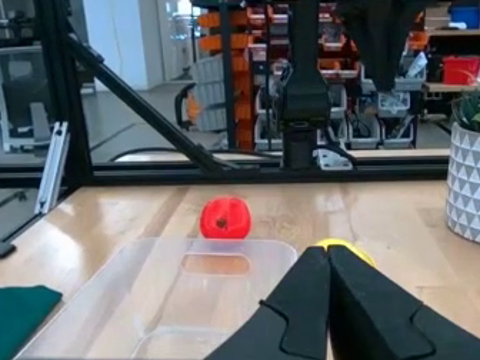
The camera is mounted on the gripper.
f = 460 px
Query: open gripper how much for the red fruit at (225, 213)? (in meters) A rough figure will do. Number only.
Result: 0.06
